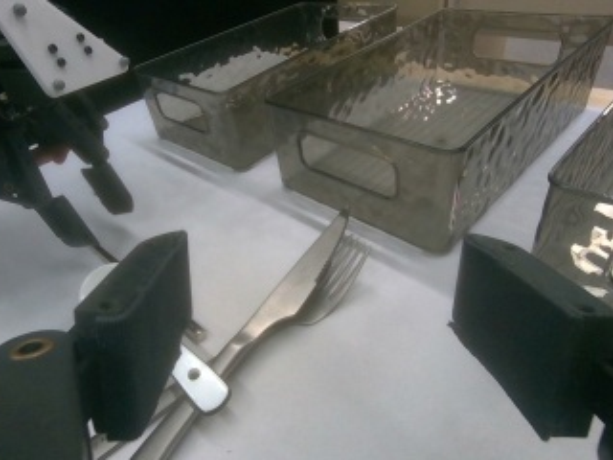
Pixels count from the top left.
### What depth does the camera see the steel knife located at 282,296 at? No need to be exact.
Approx. 24 centimetres

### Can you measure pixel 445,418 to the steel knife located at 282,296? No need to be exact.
Approx. 10 centimetres

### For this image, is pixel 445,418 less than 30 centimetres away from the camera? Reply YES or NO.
YES

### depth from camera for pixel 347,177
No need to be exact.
Approx. 32 centimetres

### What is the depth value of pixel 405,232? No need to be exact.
Approx. 28 centimetres

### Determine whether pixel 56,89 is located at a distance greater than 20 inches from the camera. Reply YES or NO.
NO

